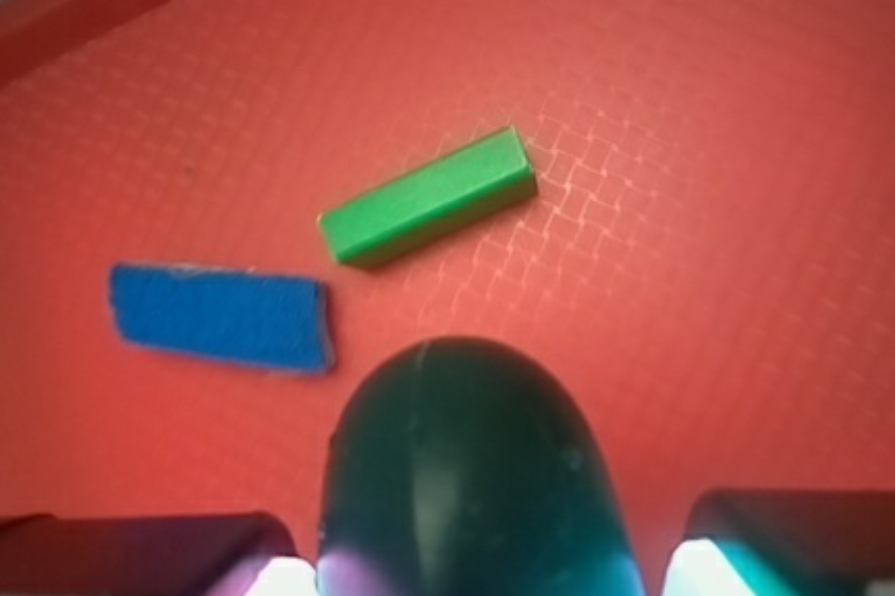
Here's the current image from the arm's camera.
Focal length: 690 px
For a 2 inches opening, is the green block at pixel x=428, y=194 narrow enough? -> yep
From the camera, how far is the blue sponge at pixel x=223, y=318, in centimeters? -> ~21.4 centimeters
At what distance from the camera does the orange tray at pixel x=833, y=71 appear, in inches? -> ~8.0 inches
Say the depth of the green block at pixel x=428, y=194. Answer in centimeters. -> ~19.5 centimeters
